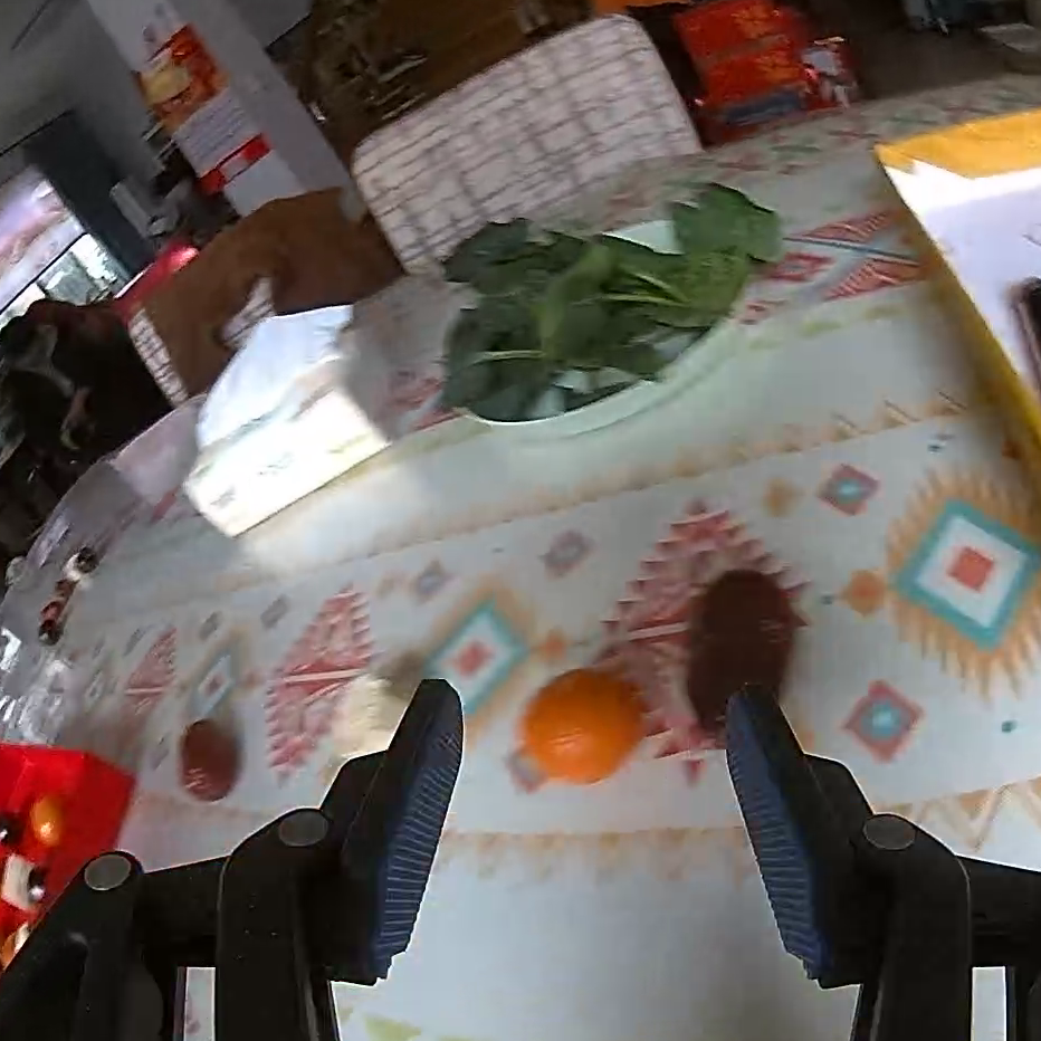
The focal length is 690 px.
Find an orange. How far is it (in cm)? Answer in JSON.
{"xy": [584, 736], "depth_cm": 18.8}
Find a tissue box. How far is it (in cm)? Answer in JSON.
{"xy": [288, 409], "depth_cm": 39.0}
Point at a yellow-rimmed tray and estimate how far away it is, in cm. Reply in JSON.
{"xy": [968, 251], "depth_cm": 28.1}
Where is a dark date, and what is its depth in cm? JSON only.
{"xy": [744, 642], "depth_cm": 18.7}
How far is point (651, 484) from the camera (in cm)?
28.5
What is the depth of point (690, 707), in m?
0.193
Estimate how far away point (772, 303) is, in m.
0.331
